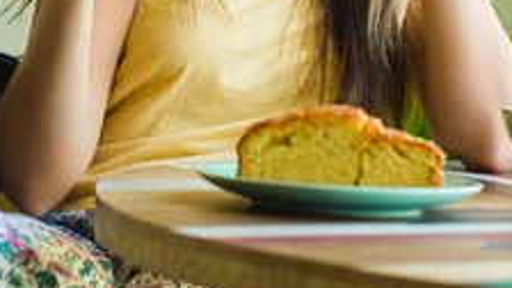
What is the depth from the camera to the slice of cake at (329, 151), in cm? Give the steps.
Opposite edges: (236, 147), (445, 154)
Physical size parallel to the image plane ≈ 14.2 cm
Apparent size = √((445 − 236)² + (154 − 147)²) = 209 px
Focal length ≈ 1630 px
Distance = focal length × physical size ÷ apparent size = 1630 × 14.2 ÷ 209 = 110.7 cm
